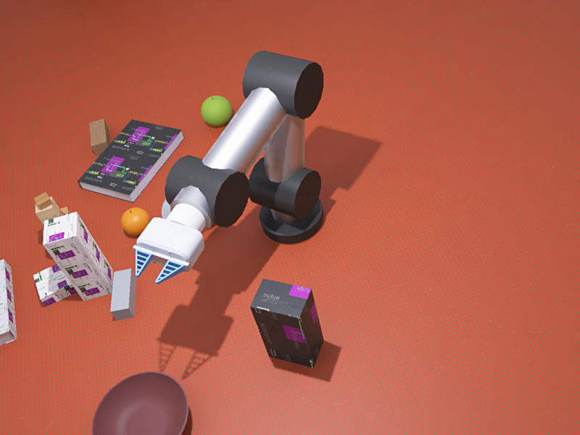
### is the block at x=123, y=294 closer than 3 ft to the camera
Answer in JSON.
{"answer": false}

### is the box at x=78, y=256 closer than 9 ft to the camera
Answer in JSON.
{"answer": true}

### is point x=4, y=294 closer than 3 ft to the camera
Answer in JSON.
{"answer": false}

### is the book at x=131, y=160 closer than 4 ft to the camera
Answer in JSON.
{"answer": false}

